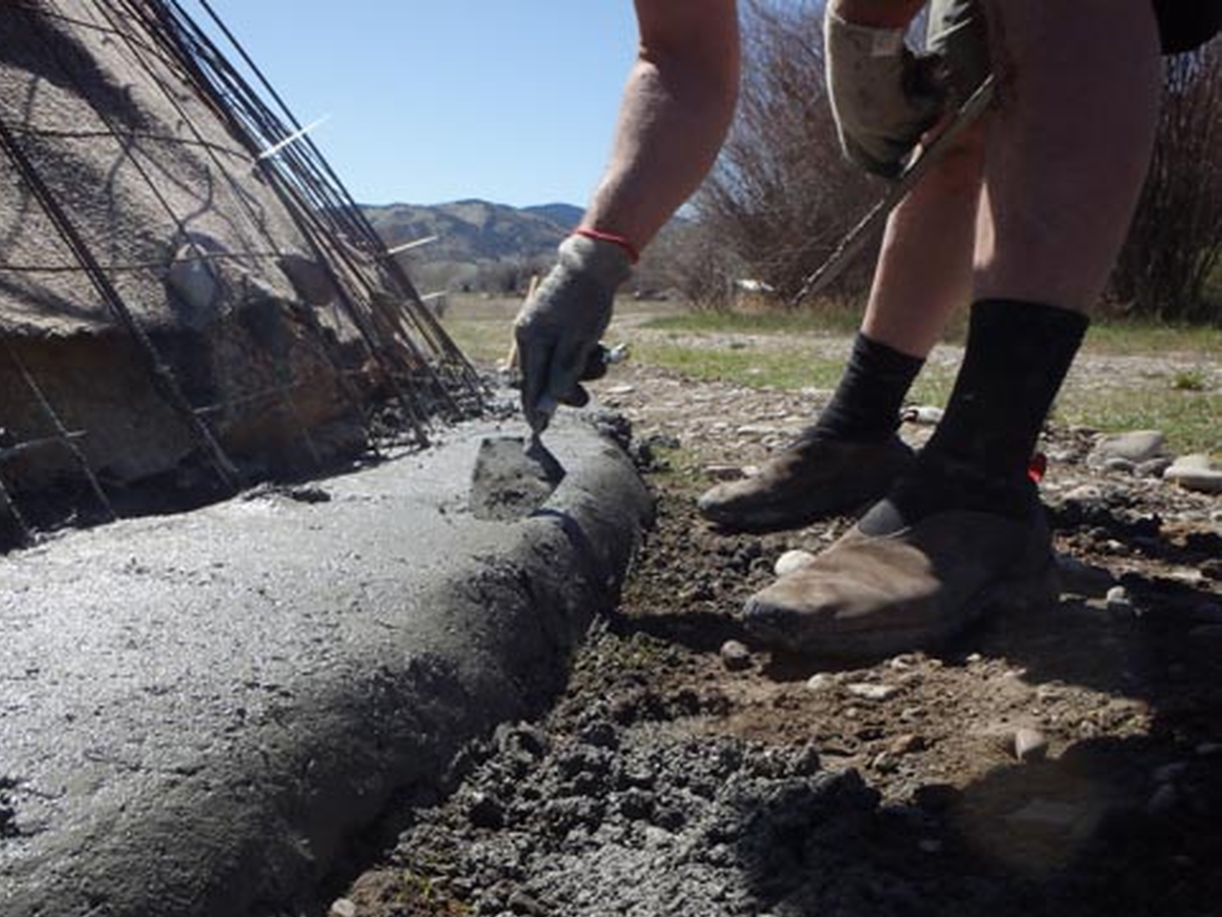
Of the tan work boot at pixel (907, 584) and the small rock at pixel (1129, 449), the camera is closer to the tan work boot.
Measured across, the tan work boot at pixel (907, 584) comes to 0.1 metres.
